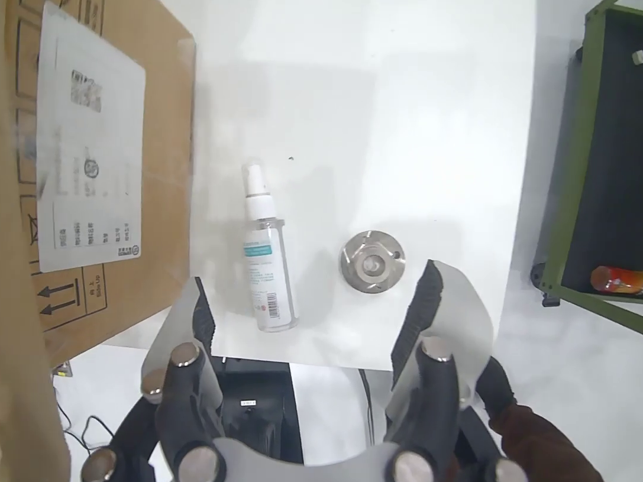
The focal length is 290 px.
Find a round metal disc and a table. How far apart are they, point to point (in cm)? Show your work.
Round metal disc: pixel (372, 262), depth ~ 24.0 cm
Table: pixel (388, 95), depth ~ 22.3 cm
Gap across the image ~ 13.5 cm
Depth gap = 24.0 - 22.3 = 1.7 cm
Distance = sqrt(gap across the image**2 + depth gap**2) = sqrt(13.5**2 + 1.7**2) = 13.6 cm
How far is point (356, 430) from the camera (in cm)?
72.3
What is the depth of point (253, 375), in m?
0.739
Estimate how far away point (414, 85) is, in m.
0.219
